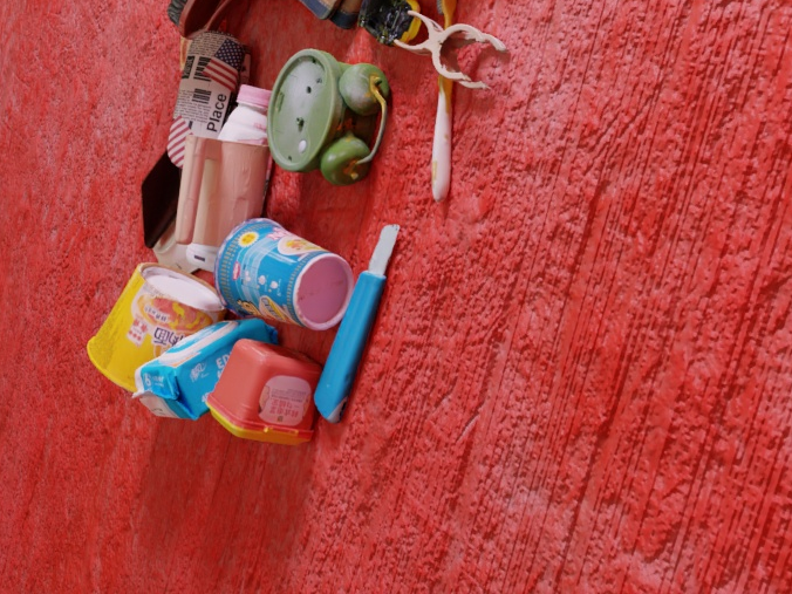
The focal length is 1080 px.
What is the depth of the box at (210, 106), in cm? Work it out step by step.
Edge pixels: (207, 30), (181, 167)
Physical span ≈ 15.4 cm
Span in pixels = √((207 − 181)² + (167 − 30)²) = 139 px
Depth = focal length × physical span / span in pixels = 1080 × 15.4 / 139 = 119.7 cm
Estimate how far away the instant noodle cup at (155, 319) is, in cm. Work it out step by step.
Edge pixels: (190, 275), (118, 386)
Physical span ≈ 14.4 cm
Span in pixels = √((190 − 118)² + (386 − 275)²) = 132 px
Depth = focal length × physical span / span in pixels = 1080 × 14.4 / 132 = 117.8 cm
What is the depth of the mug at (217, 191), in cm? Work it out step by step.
Edge pixels: (229, 141), (215, 247)
Physical span ≈ 10.4 cm
Span in pixels = √((229 − 215)² + (247 − 141)²) = 107 px
Depth = focal length × physical span / span in pixels = 1080 × 10.4 / 107 = 105.0 cm
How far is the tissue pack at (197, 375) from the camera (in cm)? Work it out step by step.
Edge pixels: (157, 416), (257, 318)
Physical span ≈ 13.9 cm
Span in pixels = √((257 − 157)² + (416 − 318)²) = 140 px
Depth = focal length × physical span / span in pixels = 1080 × 13.9 / 140 = 107.2 cm
